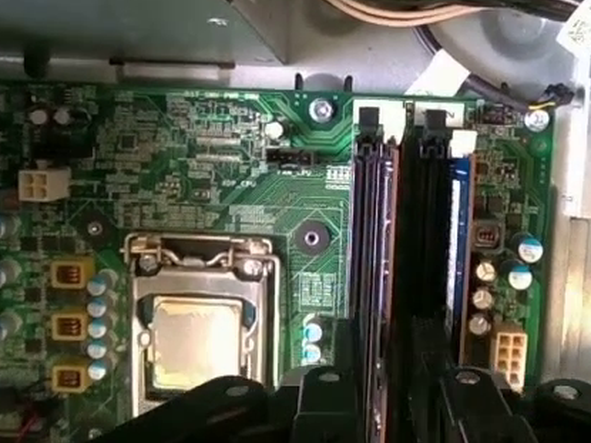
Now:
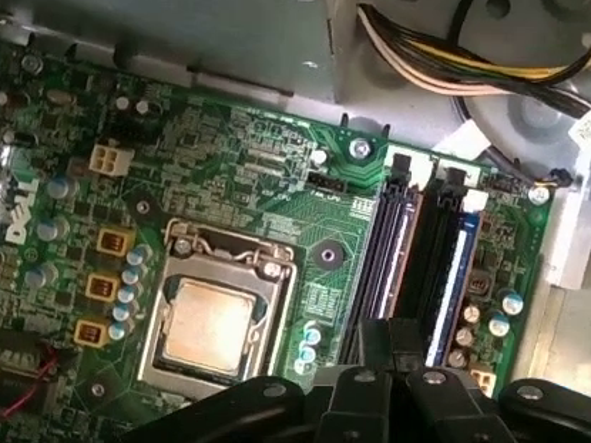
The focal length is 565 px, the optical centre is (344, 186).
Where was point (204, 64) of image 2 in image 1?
[127, 53]
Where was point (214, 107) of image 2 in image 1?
[146, 99]
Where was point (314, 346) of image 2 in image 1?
[317, 343]
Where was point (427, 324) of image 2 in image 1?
[438, 293]
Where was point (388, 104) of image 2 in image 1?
[343, 53]
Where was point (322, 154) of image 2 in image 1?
[277, 126]
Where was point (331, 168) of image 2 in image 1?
[293, 140]
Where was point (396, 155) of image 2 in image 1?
[362, 110]
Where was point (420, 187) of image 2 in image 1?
[397, 140]
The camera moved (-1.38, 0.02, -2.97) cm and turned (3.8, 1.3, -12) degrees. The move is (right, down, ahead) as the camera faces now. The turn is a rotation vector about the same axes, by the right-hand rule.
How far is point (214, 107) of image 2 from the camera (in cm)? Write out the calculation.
Match in image 1: (146, 99)
Lens distortion: small
Corrected for the turn = (146, 99) rotated by (-3.8, -1.3, 12) degrees = (152, 96)
Shift in x = 152 - 214 = -62 px
Pixels from centre = 152 - 344 = -192 px
Depth = (focal length * move right - pixels from centre * move ahead) / shift = (565 * (-1.38) - (-192) * (-2.97)) / (-62) = (-779.7 - 570.24) / (-62) = -1349.94 / (-62) = 21.8 cm
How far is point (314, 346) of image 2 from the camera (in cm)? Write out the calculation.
Match in image 1: (317, 343)
Lens distortion: small
Corrected for the turn = (317, 343) rotated by (-3.8, -1.3, 12) degrees = (267, 374)
Shift in x = 267 - 314 = -47 px
Pixels from centre = 267 - 344 = -77 px
Depth = (focal length * move right - pixels from centre * move ahead) / shift = (565 * (-1.38) - (-77) * (-2.97)) / (-47) = (-779.7 - 228.69) / (-47) = -1008.39 / (-47) = 21.5 cm
